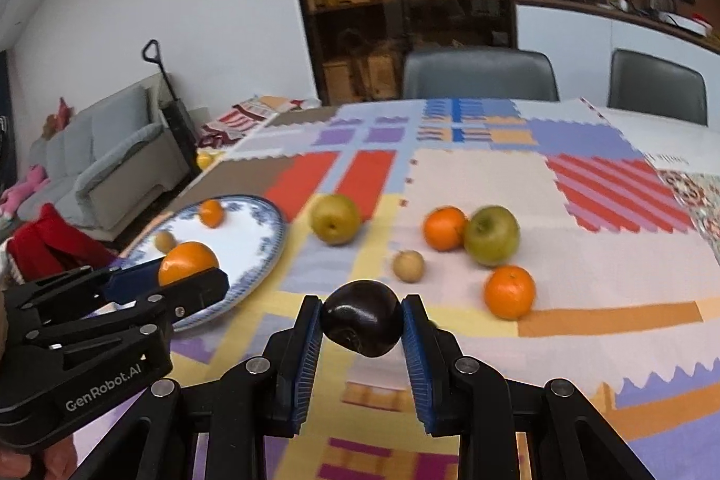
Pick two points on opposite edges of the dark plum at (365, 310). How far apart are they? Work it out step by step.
Physical size ≈ 2.8 cm
Edges: (347, 349), (380, 282)
Size in the image = √((380 - 347)² + (349 - 282)²) = 75 px
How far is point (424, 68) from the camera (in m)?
0.69
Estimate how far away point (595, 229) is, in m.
0.27
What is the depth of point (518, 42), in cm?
93.6
